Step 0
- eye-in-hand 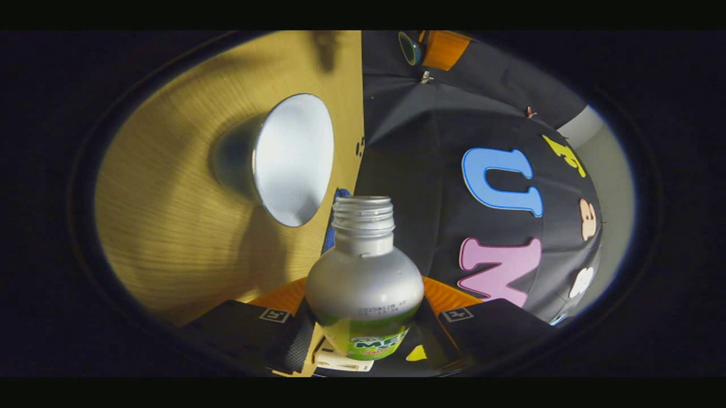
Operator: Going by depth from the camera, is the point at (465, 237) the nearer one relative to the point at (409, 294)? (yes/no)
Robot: no
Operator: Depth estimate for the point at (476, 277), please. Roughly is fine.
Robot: ~38 centimetres
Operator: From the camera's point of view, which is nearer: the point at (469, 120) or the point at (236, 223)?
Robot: the point at (236, 223)
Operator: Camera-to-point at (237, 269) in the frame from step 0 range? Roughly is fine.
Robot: ~10 centimetres
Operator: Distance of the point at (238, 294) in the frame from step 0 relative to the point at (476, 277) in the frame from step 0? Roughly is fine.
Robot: ~53 centimetres
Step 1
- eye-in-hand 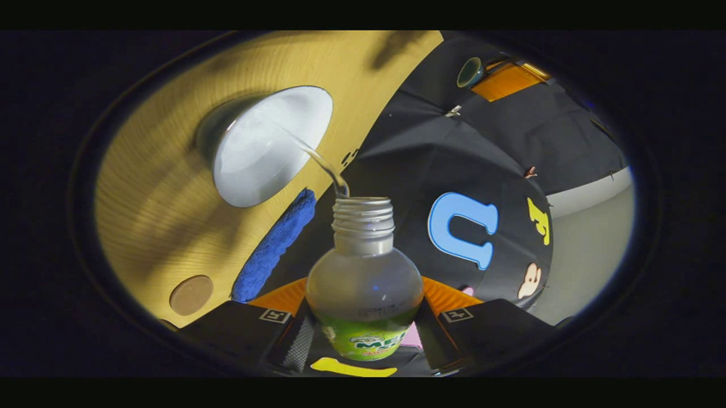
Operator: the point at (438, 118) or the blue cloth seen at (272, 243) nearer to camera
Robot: the blue cloth seen at (272, 243)
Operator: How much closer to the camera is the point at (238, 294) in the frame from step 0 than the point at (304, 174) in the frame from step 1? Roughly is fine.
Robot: 20 centimetres
